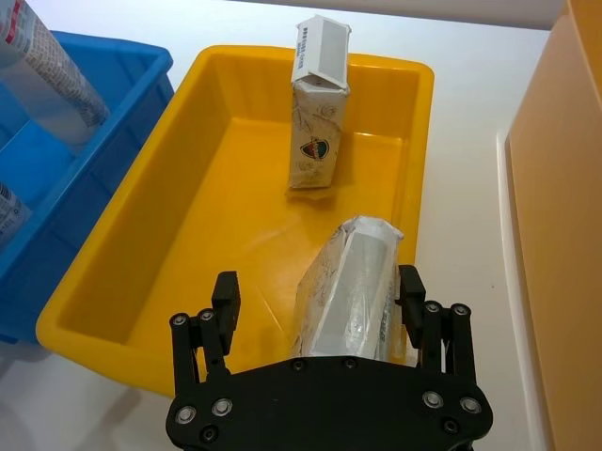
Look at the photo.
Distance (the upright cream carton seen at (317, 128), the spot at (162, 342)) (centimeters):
17.3
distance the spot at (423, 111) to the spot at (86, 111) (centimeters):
25.0
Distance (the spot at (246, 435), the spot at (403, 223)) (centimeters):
13.6
